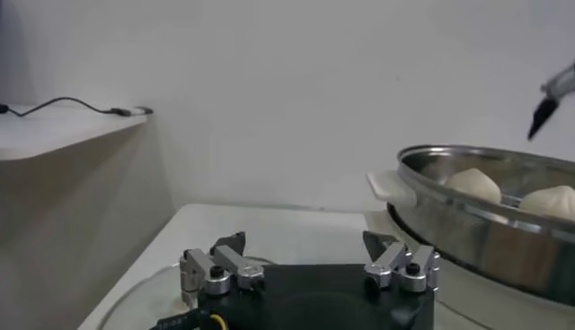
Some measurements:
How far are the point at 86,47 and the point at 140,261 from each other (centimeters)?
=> about 51.0 cm
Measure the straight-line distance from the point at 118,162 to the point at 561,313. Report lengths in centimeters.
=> about 84.3 cm
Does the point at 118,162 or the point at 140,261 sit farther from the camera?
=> the point at 118,162
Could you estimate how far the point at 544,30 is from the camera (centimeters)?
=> about 60.8 cm
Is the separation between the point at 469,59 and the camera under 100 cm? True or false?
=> true
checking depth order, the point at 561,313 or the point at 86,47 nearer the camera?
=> the point at 561,313
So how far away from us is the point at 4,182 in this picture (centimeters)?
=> about 78.5 cm
